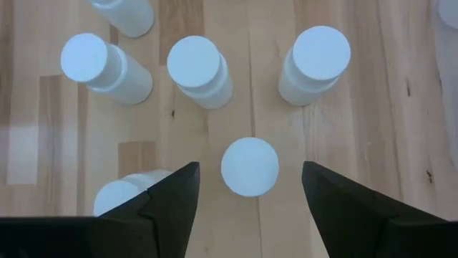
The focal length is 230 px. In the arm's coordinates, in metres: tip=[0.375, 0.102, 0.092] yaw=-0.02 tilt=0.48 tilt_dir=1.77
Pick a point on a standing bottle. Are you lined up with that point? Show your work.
Standing bottle: pixel (249, 166)
Spot straight below the gripper: (253, 166)
Offset right in the picture ≈ -0.003 m
Offset up in the picture ≈ 0.000 m
Picture right, in the arm's axes = (cos(yaw), sin(yaw)) = (cos(-0.02), sin(-0.02)) = (1.000, -0.020)
Picture up, in the arm's axes = (-sin(yaw), cos(yaw)) = (0.020, 1.000)
Move = offset right × picture right + offset up × picture up = -0.003 × (1.000, -0.020) + 0.000 × (0.020, 1.000) = (-0.003, 0.000) m
New position = tip + move = (0.375, 0.102) + (-0.003, 0.000) = (0.372, 0.102) m
Length of the move = √((-0.003)² + 0.000²) = 0.003 m
Lined up (within 0.02 m)? 0.003 < 0.02, so yes
